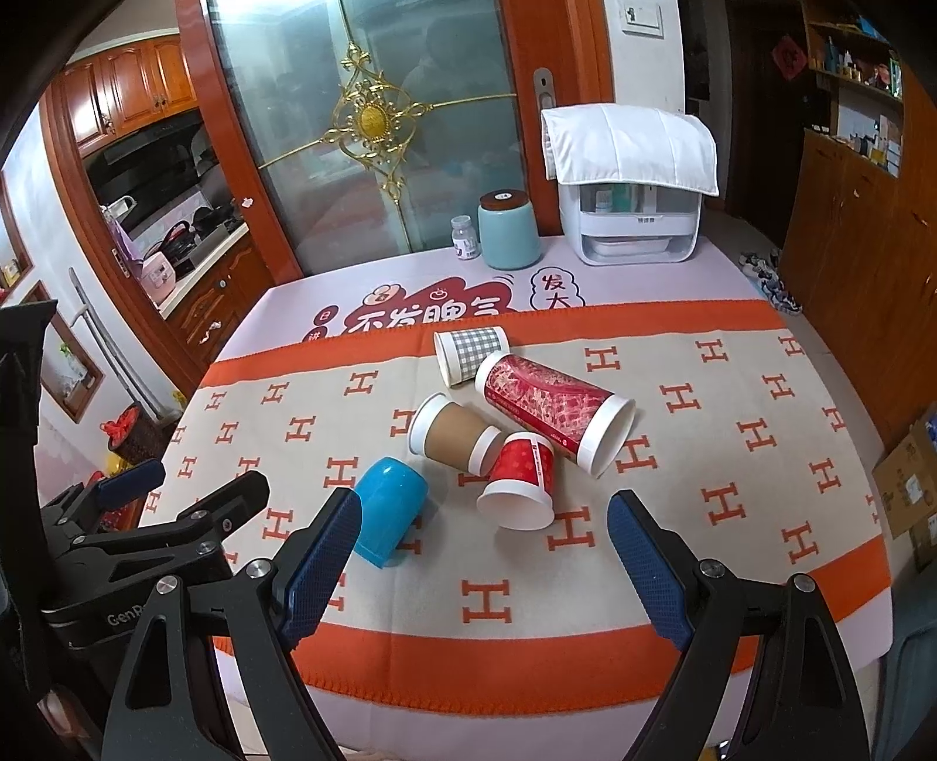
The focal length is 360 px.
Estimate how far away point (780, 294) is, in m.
1.538
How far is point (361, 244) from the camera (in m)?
0.823
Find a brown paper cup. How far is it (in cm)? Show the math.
Position in the image: (447, 434)
Opposite edges: (443, 463), (468, 409)
Span in pixels = √((468 − 443)² + (463 − 409)²) = 60 px
Actual span ≈ 6.4 cm
Depth = focal length × actual span / span in pixels = 360 × 6.4 / 60 = 38.4 cm
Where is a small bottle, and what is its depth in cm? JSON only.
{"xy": [463, 230], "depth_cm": 67.8}
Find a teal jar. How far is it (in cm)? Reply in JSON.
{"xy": [509, 236], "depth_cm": 61.1}
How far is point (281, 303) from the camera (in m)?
0.770
